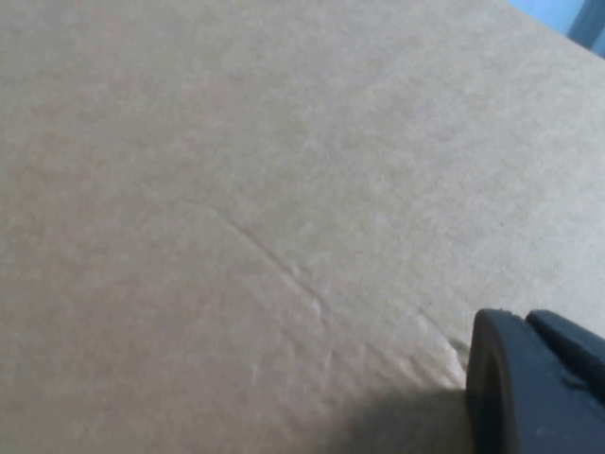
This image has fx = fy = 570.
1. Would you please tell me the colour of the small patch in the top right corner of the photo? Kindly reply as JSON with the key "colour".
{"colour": "blue"}
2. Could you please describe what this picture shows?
The picture is a close-up of a plain, slightly creased surface that looks like cardboard or paper, with part of a dark gripper at the lower right and a patch of blue in the upper right corner.
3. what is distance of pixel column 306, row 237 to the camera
It's roughly 0.141 meters from the lens.
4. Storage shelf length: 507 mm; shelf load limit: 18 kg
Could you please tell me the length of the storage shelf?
The storage shelf is 507 mm long.
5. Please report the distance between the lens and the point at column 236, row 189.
Roughly 0.148 meters.
